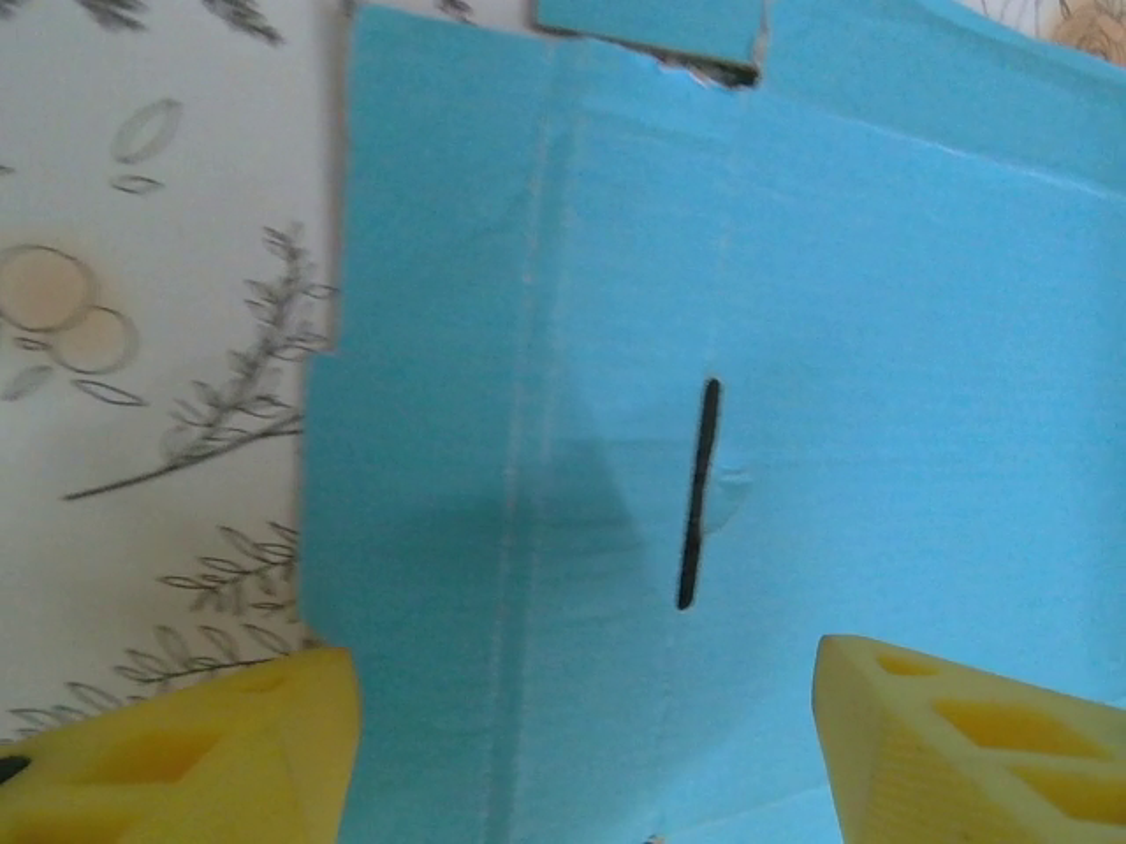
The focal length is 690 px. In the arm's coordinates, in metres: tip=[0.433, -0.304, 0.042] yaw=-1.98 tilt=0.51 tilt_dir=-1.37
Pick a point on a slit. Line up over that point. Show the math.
Slit: pixel (709, 408)
Where the gripper would land: (536, 622)
Error right in the image ≈ 0.033 m
Error up in the image ≈ 0.032 m
Image right, in the arm's axes = (cos(yaw), sin(yaw)) = (cos(-1.98), sin(-1.98)) = (-0.398, -0.917)
Image up, in the arm's axes = (-sin(yaw), cos(yaw)) = (0.917, -0.398)
Move = error right × image right + error up × image up = 0.033 × (-0.398, -0.917) + 0.032 × (0.917, -0.398) = (0.016, -0.043) m
Target = tip + move = (0.433, -0.304) + (0.016, -0.043) = (0.449, -0.347) m
Length of the move = √(0.016² + (-0.043)²) = 0.046 m
Lined up before moving (within 0.02 m)? 0.046 ≥ 0.02, so no
